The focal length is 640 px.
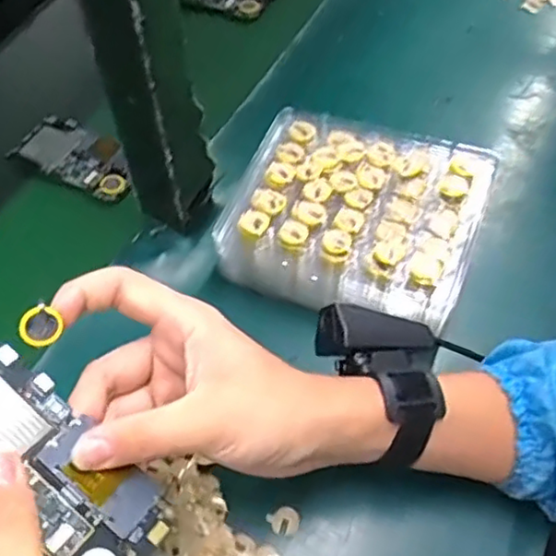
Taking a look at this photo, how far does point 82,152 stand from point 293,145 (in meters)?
0.210

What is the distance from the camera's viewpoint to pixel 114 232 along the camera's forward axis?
1.814 ft

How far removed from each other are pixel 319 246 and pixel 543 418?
0.181m

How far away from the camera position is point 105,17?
37.3 cm

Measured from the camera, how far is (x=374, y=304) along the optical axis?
43.7 centimetres

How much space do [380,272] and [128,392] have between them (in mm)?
191

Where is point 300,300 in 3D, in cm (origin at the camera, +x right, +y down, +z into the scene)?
(1.6, 1.7, 46.8)

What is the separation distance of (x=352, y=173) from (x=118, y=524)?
29.9 cm

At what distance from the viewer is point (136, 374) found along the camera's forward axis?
334mm

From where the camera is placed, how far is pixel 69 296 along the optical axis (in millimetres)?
316

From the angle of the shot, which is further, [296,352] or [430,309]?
[296,352]

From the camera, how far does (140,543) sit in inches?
11.43

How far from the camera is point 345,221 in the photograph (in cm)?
45.0

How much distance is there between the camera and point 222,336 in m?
0.325

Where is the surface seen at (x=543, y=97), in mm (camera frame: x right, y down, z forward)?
(248, -166, 622)

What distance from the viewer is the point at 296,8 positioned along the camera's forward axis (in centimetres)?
133.1

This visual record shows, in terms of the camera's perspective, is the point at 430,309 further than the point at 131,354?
Yes

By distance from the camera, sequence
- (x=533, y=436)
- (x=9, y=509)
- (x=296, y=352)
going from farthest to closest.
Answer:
1. (x=296, y=352)
2. (x=533, y=436)
3. (x=9, y=509)

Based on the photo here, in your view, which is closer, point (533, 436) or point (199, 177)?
point (533, 436)

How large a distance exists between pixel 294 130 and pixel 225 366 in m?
0.256

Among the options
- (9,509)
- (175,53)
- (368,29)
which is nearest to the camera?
(9,509)

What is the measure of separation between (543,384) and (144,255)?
30.4 cm

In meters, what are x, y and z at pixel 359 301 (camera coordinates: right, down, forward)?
(0.056, 0.017, 0.443)
